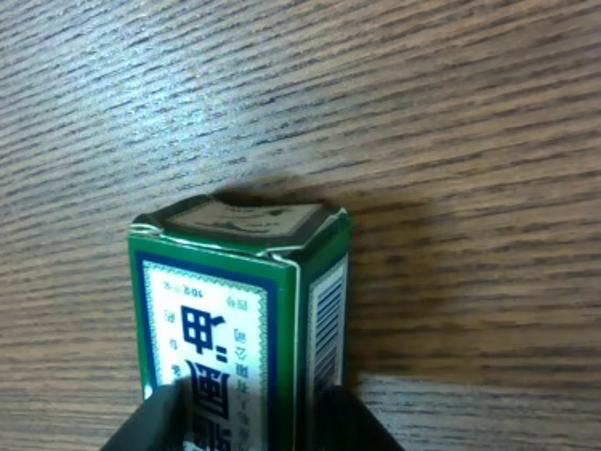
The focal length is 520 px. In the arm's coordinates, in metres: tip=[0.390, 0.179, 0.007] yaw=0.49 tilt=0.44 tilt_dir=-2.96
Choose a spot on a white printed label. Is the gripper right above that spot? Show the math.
White printed label: pixel (265, 220)
Spot straight below the gripper: (253, 409)
Gap right in the image ≈ -0.001 m
Gap up in the image ≈ 0.034 m
Image right, in the arm's axes = (cos(yaw), sin(yaw)) = (cos(0.49), sin(0.49)) = (0.882, 0.471)
Image up, in the arm's axes = (-sin(yaw), cos(yaw)) = (-0.471, 0.882)
Move = gap right * image right + gap up * image up = -0.001 * (0.882, 0.471) + 0.034 * (-0.471, 0.882) = (-0.017, 0.030) m
Goal = tip + move = (0.390, 0.179) + (-0.017, 0.030) = (0.373, 0.209) m
Length of the move = sqrt((-0.017)^2 + 0.030^2) = 0.034 m
Lined up (within 0.02 m)? 0.034 >= 0.02, so no
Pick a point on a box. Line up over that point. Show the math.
Box: pixel (239, 267)
Spot straight below the gripper: (253, 409)
Gap right in the image ≈ 0.001 m
Gap up in the image ≈ 0.031 m
Image right, in the arm's axes = (cos(yaw), sin(yaw)) = (cos(0.49), sin(0.49)) = (0.882, 0.471)
Image up, in the arm's axes = (-sin(yaw), cos(yaw)) = (-0.471, 0.882)
Move = gap right * image right + gap up * image up = 0.001 * (0.882, 0.471) + 0.031 * (-0.471, 0.882) = (-0.014, 0.028) m
Goal = tip + move = (0.390, 0.179) + (-0.014, 0.028) = (0.376, 0.207) m
Length of the move = sqrt((-0.014)^2 + 0.028^2) = 0.031 m
Lined up before moving (within 0.02 m)? 0.031 >= 0.02, so no
